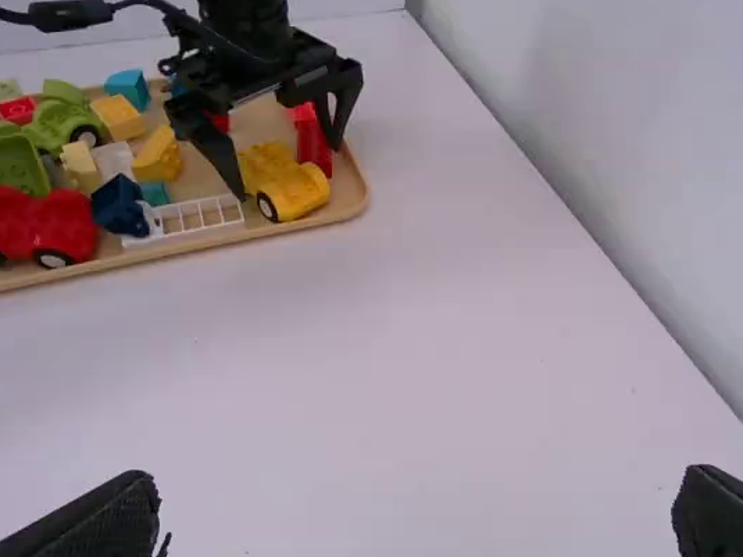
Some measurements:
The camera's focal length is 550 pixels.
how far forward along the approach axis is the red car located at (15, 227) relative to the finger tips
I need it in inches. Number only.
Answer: 12.5
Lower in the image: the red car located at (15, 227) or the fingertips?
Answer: the fingertips
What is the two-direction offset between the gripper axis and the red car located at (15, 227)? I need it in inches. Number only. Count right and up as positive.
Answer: -12.0, -2.2
